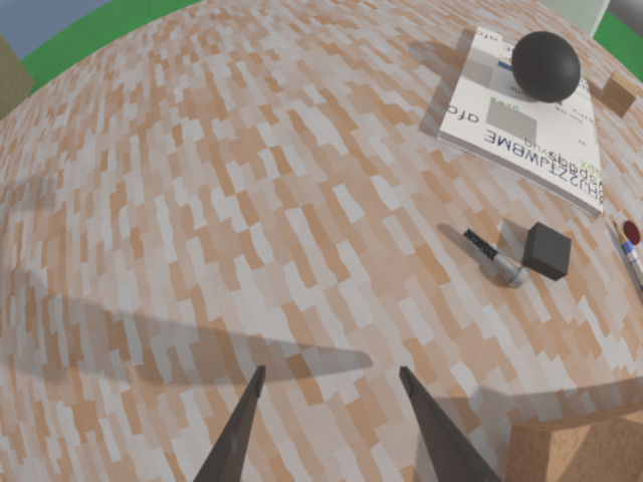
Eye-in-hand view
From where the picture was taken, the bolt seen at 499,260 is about seven inches away.
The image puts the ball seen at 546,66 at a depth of seven inches.
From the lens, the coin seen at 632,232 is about seven inches away.
